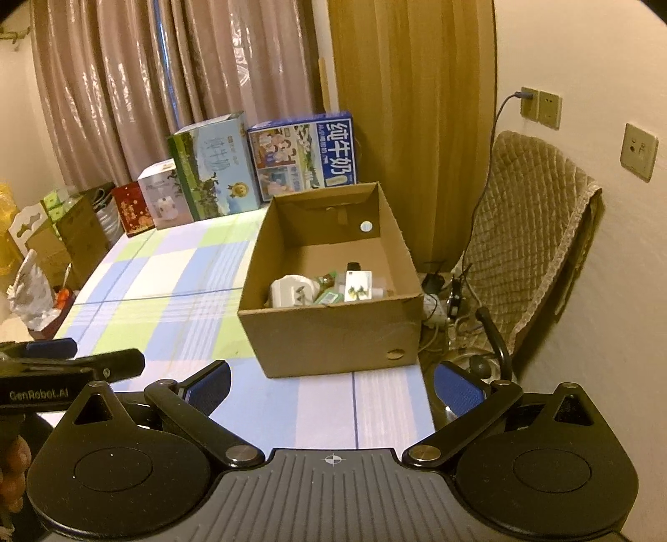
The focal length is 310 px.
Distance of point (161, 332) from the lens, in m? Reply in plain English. The depth of point (161, 332) is 0.523 m.
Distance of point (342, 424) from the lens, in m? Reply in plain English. The depth of point (342, 424) is 0.362 m.
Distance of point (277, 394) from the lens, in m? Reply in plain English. The depth of point (277, 394) is 0.406 m.
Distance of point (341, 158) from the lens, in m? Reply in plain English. The depth of point (341, 158) is 0.782 m.
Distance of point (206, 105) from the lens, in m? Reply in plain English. The depth of point (206, 105) is 1.397 m.
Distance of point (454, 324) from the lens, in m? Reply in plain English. The depth of point (454, 324) is 0.845 m.
